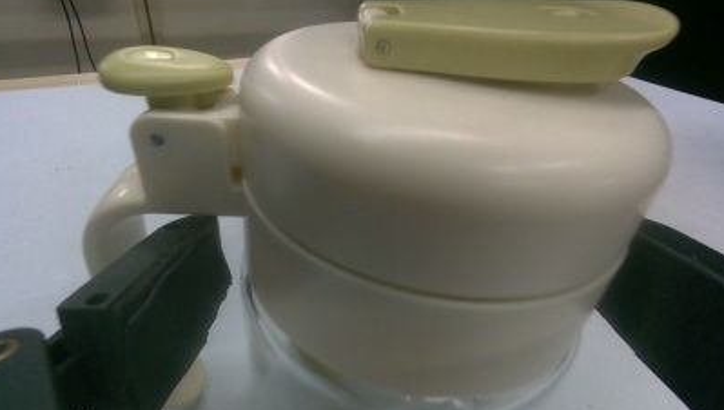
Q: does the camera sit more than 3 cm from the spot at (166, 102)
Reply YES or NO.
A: YES.
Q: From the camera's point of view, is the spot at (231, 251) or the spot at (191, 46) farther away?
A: spot at (191, 46)
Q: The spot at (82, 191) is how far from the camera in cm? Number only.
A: 22.1
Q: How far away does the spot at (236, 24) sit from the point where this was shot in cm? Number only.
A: 142.9
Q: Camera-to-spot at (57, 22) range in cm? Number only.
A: 112.0
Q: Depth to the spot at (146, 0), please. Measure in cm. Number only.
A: 123.0
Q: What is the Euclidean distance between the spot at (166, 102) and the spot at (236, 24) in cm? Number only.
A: 156.1
